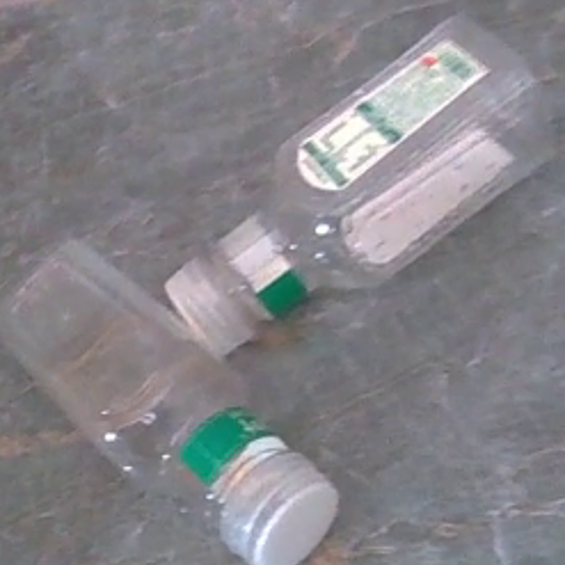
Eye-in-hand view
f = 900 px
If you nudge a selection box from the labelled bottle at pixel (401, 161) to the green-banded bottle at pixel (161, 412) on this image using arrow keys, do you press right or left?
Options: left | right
left
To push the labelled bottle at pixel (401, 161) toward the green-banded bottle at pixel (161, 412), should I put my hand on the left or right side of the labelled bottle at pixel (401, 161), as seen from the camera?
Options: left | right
right
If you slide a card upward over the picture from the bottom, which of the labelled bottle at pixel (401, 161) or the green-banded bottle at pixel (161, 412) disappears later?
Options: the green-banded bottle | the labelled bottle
the labelled bottle
